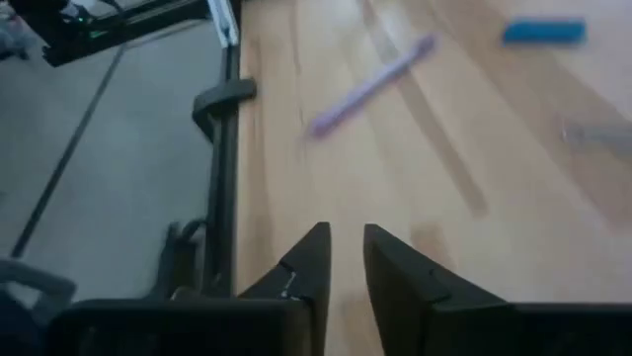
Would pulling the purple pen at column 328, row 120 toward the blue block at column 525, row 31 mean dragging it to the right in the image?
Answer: yes
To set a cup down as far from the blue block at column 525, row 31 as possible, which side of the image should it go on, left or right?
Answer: left
